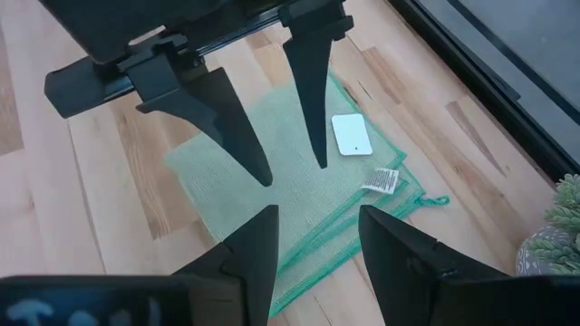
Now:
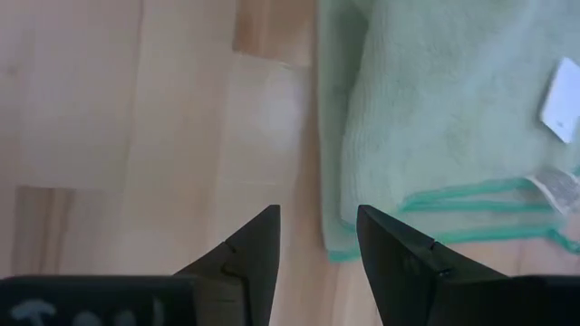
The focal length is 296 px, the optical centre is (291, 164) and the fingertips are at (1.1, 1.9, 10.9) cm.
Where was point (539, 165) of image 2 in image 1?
[366, 174]
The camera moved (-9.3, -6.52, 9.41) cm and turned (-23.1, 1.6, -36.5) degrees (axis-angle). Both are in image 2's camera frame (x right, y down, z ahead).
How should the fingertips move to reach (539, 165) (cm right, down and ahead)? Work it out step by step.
In image 1: (366, 174)
Lens distortion: small
With the camera's turn undone = (366, 174) rotated by (23.1, -1.6, 36.5) degrees = (377, 102)
Shift in x = 377 - 539 = -162 px
Pixels from centre = 377 - 291 = 86 px
Depth = (focal length * move right - pixels from centre * move ahead) / shift = (296 * (-9.3) - 86 * 9.41) / (-162) = (-2752.8 - 809.26) / (-162) = -3562.06 / (-162) = 22.0 cm
Right of the camera ≈ 18.7 cm
Down from the camera ≈ 0.0 cm
Offset = (right, down, depth) - fingertips = (18.7, 0.0, 22.0) - (1.1, 1.9, 10.9) = (17.6, -1.9, 11.1) cm
Between the fingers? no
